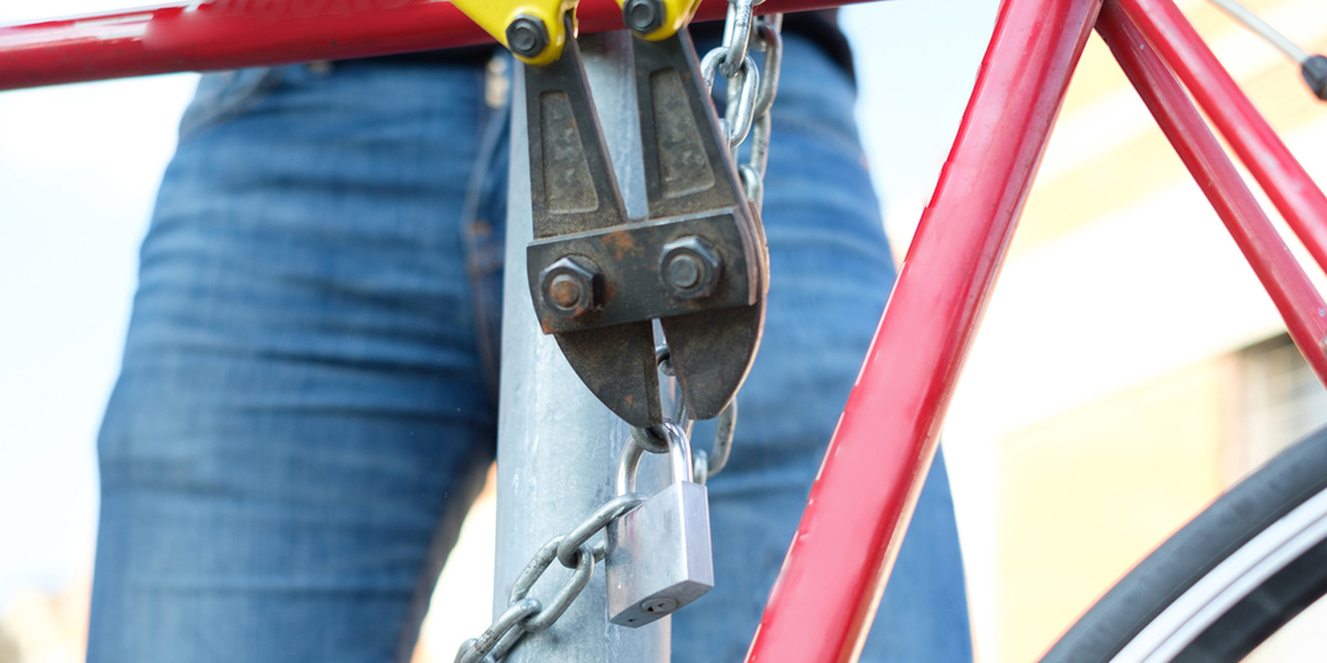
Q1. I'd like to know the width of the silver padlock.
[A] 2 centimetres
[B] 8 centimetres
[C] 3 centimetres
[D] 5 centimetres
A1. C

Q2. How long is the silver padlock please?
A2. 6 centimetres

